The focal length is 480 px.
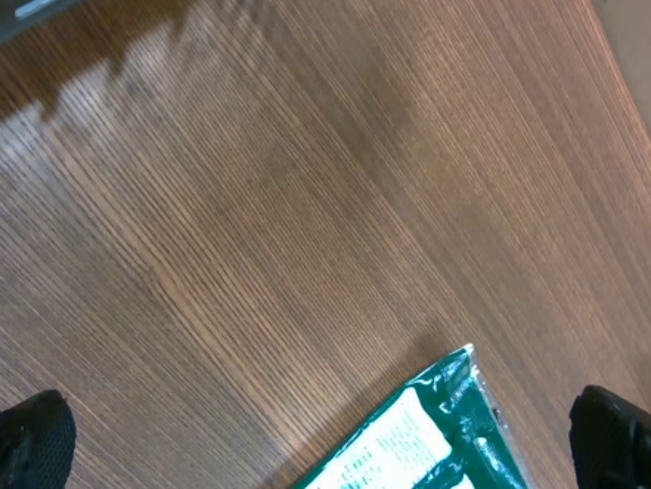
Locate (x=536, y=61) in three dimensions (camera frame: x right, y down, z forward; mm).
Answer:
(151, -131, 344)

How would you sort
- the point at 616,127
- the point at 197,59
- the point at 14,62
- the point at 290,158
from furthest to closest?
the point at 616,127
the point at 290,158
the point at 197,59
the point at 14,62

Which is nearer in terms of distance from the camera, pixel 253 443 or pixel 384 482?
pixel 253 443

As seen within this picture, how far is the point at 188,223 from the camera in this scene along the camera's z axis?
24.2 centimetres

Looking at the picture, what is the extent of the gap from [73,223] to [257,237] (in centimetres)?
8.9

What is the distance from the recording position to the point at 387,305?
11.47 inches

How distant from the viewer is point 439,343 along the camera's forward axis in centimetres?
30.7

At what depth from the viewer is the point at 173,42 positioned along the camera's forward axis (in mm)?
239

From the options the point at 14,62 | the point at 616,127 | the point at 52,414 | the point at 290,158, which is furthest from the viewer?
the point at 616,127

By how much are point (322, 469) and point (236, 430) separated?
0.177ft

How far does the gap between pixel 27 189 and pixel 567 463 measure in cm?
39.6

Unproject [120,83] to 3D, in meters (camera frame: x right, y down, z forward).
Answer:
(-0.098, -0.077, 0.228)

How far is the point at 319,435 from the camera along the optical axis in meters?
0.27

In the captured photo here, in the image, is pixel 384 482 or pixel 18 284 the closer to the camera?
pixel 18 284

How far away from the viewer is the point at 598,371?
37.2 centimetres

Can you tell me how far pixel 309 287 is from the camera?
269mm

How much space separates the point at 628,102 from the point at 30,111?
42.0 cm

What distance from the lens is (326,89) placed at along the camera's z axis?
27.4 cm

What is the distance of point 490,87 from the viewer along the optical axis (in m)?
0.33

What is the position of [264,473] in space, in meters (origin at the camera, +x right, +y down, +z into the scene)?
(-0.033, 0.124, 0.258)

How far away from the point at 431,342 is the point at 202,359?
14.4 centimetres

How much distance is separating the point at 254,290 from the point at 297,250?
32mm

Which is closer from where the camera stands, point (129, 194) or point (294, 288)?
point (129, 194)
